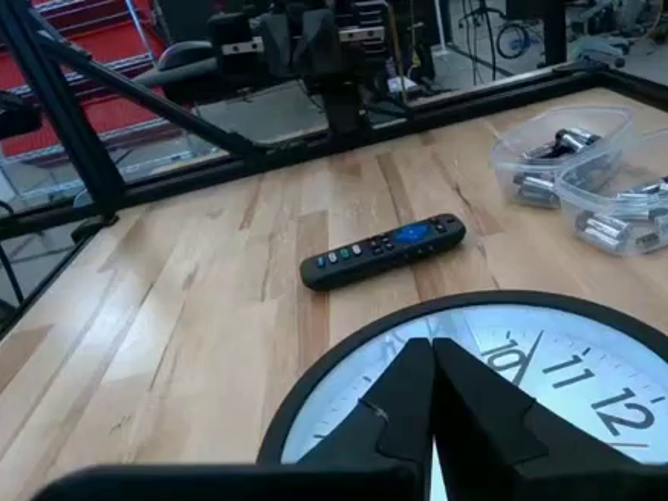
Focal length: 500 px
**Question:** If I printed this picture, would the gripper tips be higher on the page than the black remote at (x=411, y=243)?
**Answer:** no

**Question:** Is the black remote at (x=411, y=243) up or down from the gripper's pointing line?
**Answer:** down

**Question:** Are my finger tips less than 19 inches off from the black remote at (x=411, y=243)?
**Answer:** yes

